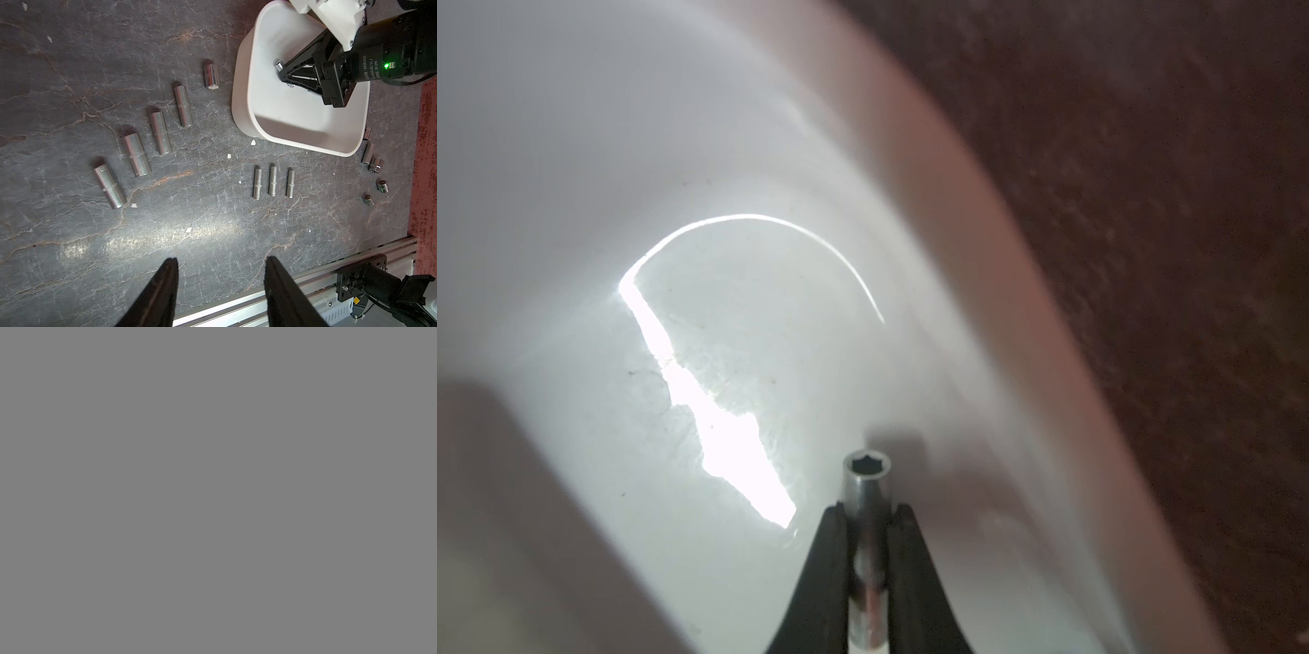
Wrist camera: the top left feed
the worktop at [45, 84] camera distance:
7.3 inches
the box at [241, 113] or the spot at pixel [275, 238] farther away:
the spot at pixel [275, 238]
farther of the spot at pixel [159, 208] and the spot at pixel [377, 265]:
the spot at pixel [377, 265]
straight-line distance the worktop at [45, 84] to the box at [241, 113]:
8.3 inches
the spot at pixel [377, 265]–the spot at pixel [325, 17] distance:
22.4 inches
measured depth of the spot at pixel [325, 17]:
7.6 inches
